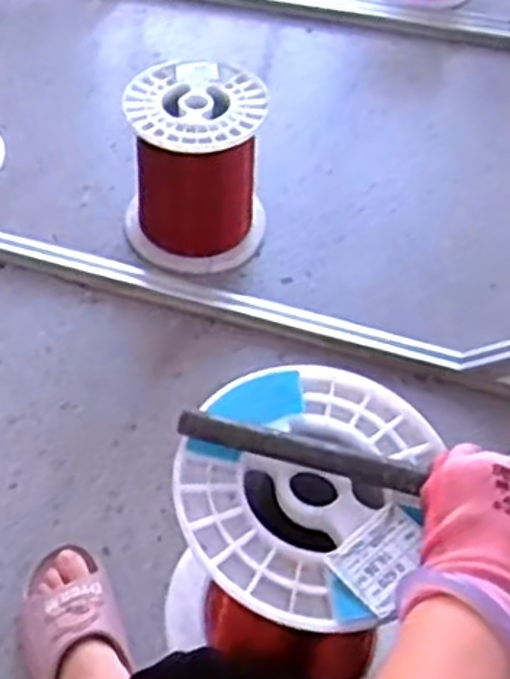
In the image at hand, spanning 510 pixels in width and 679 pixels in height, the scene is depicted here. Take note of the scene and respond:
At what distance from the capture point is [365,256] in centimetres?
124.9

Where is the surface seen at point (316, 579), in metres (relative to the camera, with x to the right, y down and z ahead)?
(0.032, 0.134, 0.520)

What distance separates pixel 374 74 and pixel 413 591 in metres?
1.23

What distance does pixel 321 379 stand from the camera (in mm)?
604

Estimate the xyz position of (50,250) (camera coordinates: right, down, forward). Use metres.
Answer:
(-0.298, -0.129, 1.220)

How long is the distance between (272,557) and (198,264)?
0.74 meters

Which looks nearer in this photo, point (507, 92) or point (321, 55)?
point (507, 92)

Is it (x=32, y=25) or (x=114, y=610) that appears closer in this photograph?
(x=114, y=610)

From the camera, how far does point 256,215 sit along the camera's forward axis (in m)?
1.28

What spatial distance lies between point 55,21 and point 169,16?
23.8 centimetres

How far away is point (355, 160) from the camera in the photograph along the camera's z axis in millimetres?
1354

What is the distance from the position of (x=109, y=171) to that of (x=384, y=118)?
0.47 meters

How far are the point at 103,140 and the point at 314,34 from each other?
1.606 ft

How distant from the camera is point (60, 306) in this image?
3.805ft

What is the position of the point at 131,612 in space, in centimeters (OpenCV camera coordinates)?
(-13.1, 28.1, 92.8)

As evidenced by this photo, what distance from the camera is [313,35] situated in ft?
5.24

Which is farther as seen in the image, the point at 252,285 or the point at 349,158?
the point at 349,158

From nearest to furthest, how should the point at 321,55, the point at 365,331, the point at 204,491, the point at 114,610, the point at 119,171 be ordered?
the point at 204,491, the point at 114,610, the point at 365,331, the point at 119,171, the point at 321,55

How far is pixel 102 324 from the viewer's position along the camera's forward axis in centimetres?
114.5

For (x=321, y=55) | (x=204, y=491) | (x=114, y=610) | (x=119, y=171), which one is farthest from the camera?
(x=321, y=55)

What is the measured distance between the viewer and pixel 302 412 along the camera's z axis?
0.59 m

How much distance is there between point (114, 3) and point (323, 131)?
599 mm

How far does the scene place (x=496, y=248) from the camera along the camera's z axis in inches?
49.50
